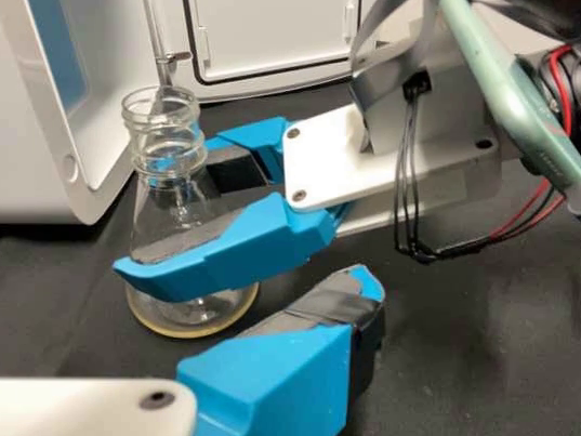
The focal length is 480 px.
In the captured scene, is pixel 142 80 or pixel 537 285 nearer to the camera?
pixel 537 285

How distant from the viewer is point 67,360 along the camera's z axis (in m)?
0.275

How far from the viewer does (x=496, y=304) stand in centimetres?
30.2

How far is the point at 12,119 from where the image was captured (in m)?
0.297

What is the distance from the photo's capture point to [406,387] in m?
0.254

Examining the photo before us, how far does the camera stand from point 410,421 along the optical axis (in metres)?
0.238

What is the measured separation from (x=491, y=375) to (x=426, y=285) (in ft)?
0.241

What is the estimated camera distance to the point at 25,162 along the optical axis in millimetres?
315

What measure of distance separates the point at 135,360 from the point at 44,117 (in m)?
0.159

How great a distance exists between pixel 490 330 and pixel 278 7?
1.387 feet

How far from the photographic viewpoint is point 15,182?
1.062ft

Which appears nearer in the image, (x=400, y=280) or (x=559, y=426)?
(x=559, y=426)

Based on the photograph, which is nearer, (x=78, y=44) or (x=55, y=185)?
(x=55, y=185)

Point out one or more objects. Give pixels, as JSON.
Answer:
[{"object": "flask", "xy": [166, 134]}]

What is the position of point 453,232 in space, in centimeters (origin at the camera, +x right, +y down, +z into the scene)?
(12.2, 1.1, 36.3)

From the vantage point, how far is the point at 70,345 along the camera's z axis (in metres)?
0.284

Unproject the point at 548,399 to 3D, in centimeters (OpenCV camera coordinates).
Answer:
(13.1, 9.2, 24.6)

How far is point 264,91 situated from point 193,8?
121 millimetres
